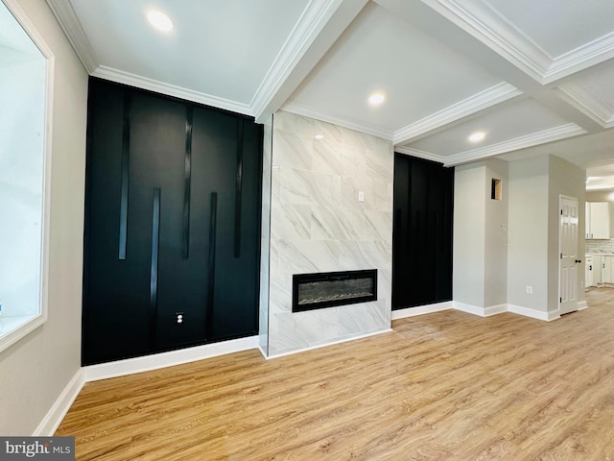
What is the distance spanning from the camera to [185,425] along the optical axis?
1.75 metres

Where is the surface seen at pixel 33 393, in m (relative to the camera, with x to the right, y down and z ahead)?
(-1.61, 0.96, 1.47)

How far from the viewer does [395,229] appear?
13.6ft

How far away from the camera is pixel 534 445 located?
164cm

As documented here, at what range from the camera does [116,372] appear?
2299mm

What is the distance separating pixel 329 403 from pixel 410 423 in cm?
60

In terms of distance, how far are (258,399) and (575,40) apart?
3602 mm

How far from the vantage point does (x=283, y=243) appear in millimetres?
2814

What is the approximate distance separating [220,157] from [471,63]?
2.49m

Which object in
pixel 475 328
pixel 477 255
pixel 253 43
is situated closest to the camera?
pixel 253 43

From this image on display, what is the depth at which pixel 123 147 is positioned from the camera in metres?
2.34

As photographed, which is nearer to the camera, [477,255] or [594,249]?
[477,255]

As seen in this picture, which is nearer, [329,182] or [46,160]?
[46,160]

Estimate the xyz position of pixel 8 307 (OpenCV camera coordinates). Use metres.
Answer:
(-1.74, 0.45, 1.46)

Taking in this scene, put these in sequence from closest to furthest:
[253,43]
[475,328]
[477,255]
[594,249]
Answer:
[253,43] → [475,328] → [477,255] → [594,249]

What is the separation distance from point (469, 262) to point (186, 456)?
15.8 ft

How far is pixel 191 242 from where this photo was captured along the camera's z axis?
2.62 m

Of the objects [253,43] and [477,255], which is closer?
[253,43]

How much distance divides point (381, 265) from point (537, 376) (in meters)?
1.87

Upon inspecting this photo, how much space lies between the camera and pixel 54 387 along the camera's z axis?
172 cm

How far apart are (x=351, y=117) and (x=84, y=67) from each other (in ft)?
8.59

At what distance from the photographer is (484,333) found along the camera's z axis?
3504 millimetres

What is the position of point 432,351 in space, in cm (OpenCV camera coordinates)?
(148, 142, 296)
